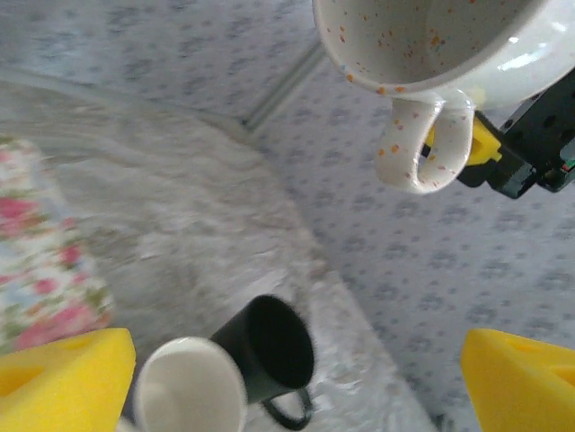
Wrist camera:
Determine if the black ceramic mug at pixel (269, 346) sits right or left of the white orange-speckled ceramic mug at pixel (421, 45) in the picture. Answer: left
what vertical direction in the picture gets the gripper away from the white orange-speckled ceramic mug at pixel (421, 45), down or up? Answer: down
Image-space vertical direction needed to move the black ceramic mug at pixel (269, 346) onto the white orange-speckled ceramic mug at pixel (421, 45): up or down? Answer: up
